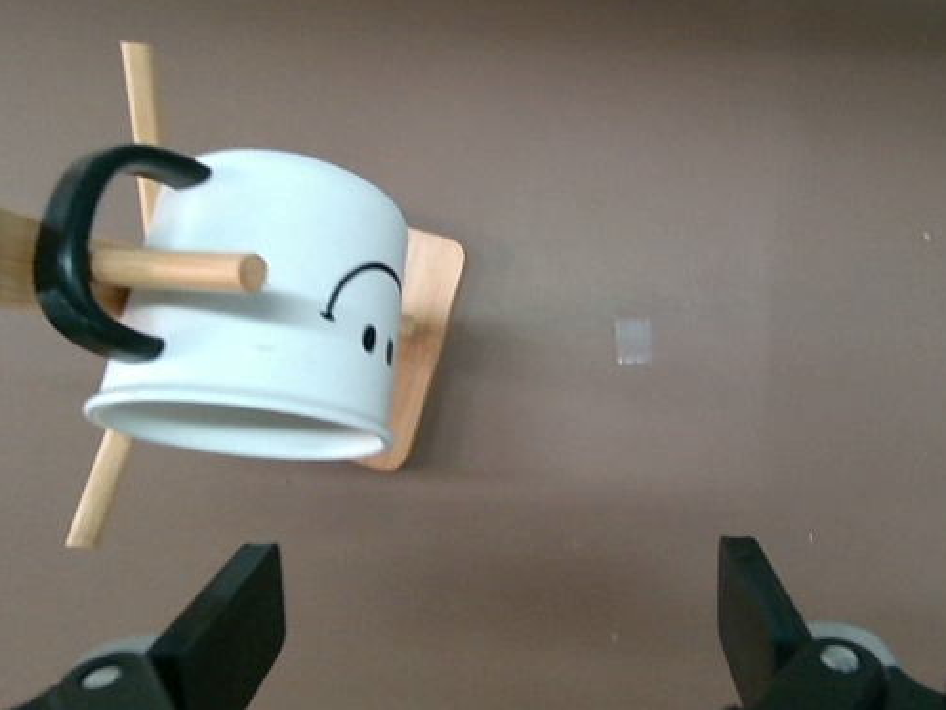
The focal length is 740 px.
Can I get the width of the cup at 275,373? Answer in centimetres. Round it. 11 cm.
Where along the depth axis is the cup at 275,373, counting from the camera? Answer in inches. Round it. 8 in.
